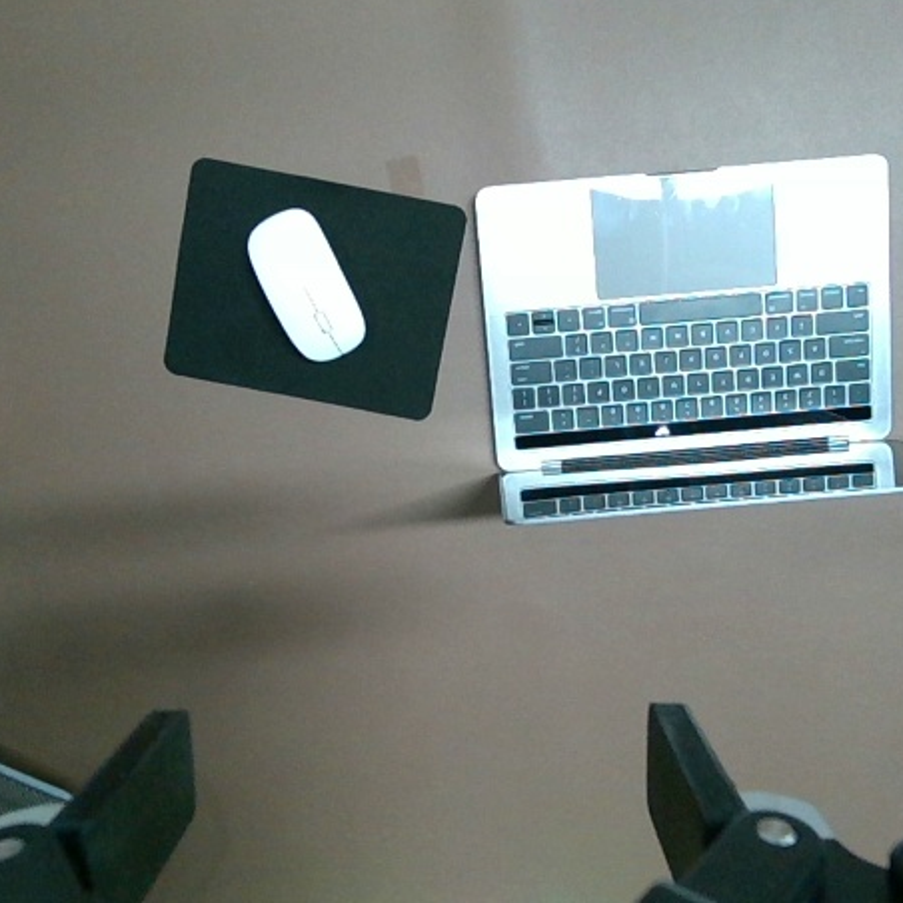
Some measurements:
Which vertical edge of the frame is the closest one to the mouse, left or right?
Left.
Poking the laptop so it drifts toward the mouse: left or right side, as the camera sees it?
Right.
